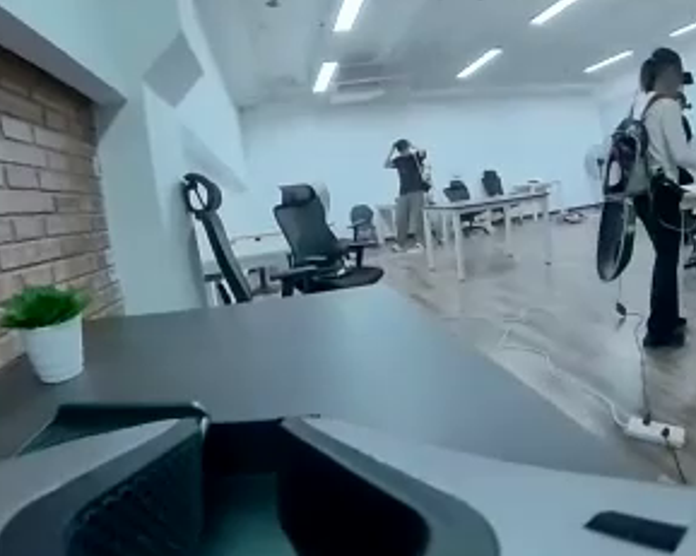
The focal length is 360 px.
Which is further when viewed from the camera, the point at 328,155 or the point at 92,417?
the point at 328,155

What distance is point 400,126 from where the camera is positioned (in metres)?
4.881

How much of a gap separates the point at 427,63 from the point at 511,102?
141.8 cm

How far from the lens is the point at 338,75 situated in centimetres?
462.6

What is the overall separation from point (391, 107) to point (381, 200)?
133.4 centimetres

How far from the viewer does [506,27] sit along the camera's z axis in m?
4.143

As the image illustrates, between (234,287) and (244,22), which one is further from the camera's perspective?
(244,22)

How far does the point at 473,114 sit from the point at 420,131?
2.896 ft

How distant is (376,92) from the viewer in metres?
4.769

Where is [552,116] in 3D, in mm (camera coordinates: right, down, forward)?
(3273, -2397, 5233)

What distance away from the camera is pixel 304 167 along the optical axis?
4.698 meters

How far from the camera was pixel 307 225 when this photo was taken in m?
2.699

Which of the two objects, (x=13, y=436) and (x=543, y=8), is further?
(x=543, y=8)

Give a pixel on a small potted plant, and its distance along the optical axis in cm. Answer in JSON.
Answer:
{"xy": [49, 330], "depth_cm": 43.6}

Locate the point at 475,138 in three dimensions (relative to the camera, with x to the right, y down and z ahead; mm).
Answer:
(1897, -1965, 5084)

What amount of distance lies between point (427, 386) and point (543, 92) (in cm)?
634.8

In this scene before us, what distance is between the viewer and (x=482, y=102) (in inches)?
198.53

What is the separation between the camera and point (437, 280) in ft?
12.677
